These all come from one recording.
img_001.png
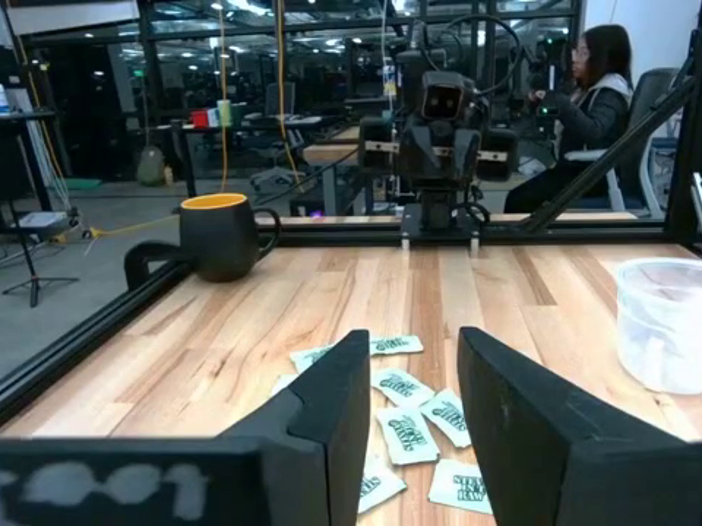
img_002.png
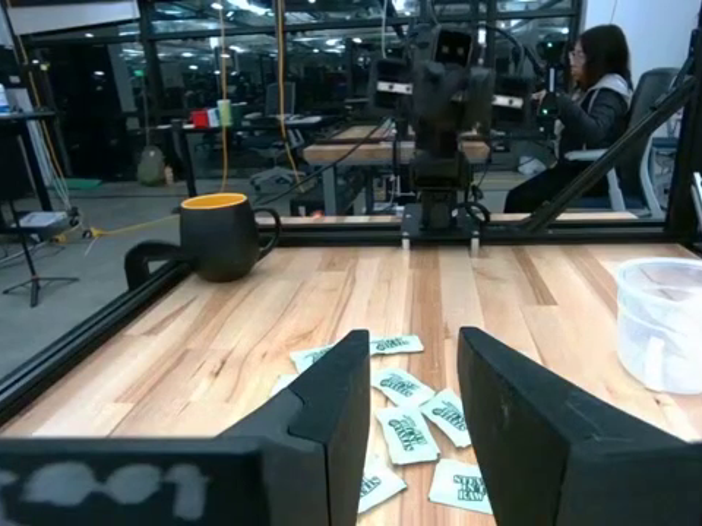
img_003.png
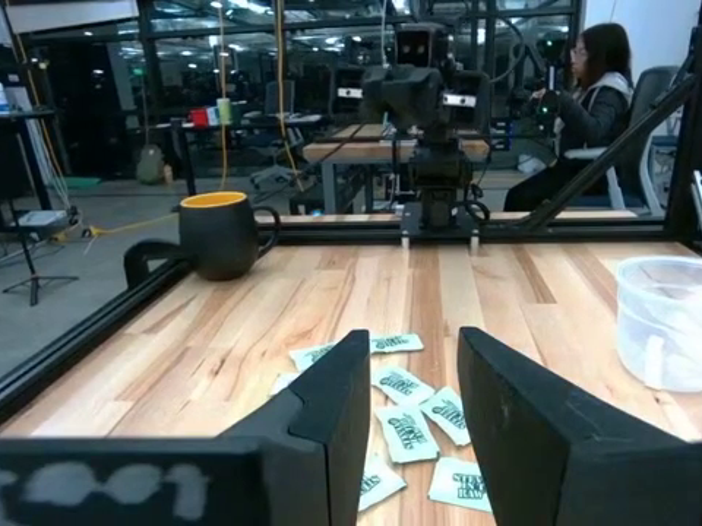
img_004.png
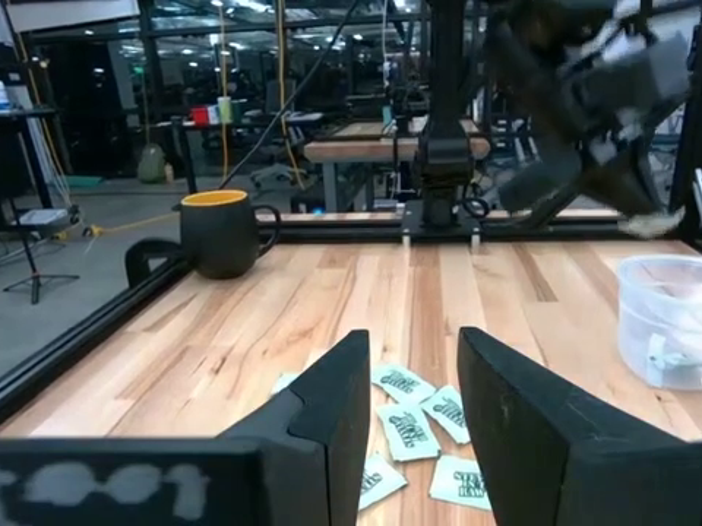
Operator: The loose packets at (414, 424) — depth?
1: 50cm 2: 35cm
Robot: 2
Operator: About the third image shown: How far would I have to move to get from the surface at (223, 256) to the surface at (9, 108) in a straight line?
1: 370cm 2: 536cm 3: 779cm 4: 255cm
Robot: 1
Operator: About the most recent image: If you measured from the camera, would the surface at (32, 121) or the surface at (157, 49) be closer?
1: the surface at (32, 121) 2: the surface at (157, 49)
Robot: 1
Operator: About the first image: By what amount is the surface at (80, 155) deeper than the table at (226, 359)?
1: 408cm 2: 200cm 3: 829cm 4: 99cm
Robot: 1
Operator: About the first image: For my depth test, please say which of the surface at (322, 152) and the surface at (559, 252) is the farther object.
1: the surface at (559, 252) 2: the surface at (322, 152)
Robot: 2
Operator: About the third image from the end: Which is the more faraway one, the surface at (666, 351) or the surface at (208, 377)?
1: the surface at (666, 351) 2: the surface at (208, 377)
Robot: 2
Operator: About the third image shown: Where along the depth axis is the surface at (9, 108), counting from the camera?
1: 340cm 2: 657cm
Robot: 1
